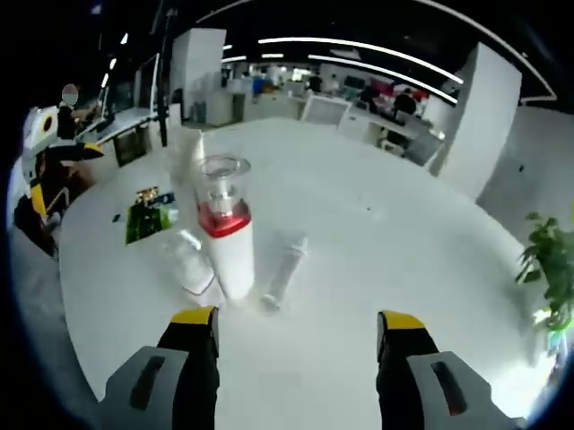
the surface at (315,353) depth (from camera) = 175 millimeters
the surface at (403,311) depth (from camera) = 224 millimeters
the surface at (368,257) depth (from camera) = 294 millimeters
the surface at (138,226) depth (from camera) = 257 millimeters
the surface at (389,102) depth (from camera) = 2847 millimeters
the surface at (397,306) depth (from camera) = 230 millimeters
